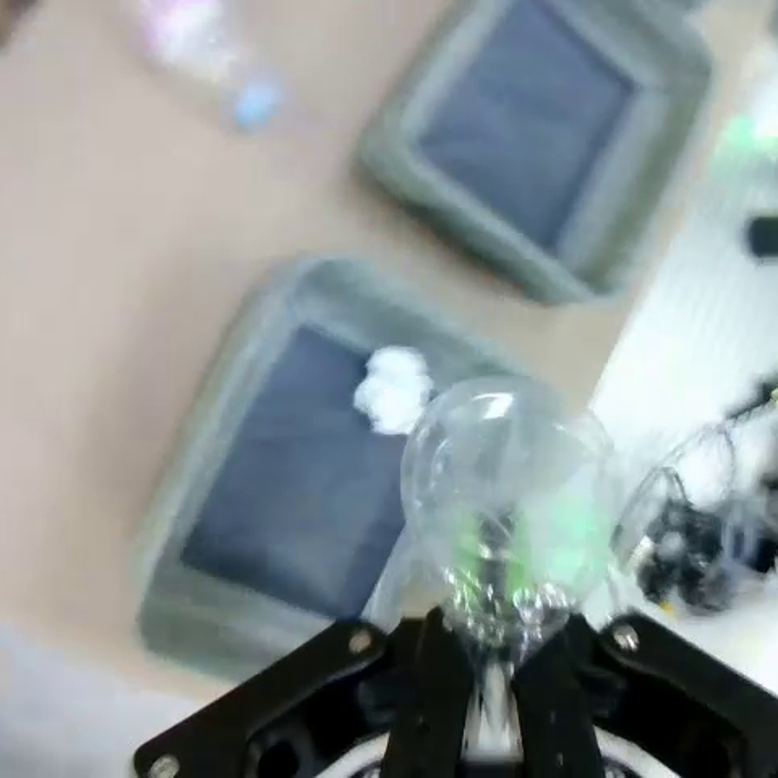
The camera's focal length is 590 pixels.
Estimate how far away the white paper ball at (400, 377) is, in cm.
43.4
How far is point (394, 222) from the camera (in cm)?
43.5
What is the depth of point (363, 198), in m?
0.421
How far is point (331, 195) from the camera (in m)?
0.411
